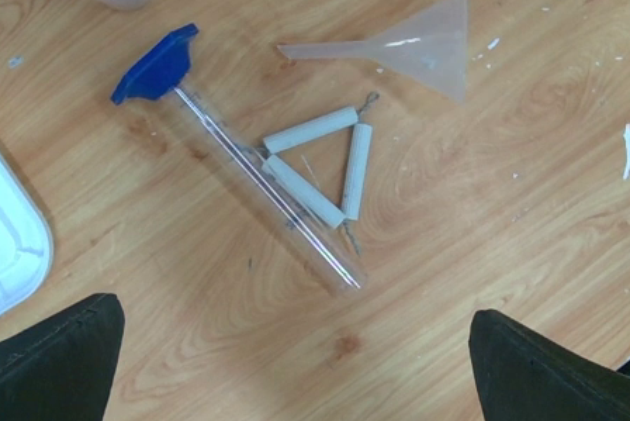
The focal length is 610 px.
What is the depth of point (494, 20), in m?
0.356
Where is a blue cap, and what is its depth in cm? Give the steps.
Location: (159, 71)
Opposite edges: (132, 97), (199, 31)
Size in the image = sqrt((199 - 132)**2 + (97 - 31)**2) = 94 px
Physical size ~ 4.9 cm
Depth = focal length * physical size / size in the image = 610 * 4.9 / 94 = 31.8 cm
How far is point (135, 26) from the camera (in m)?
0.337
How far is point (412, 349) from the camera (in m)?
0.365
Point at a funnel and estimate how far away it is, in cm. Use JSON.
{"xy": [419, 48], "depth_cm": 35.3}
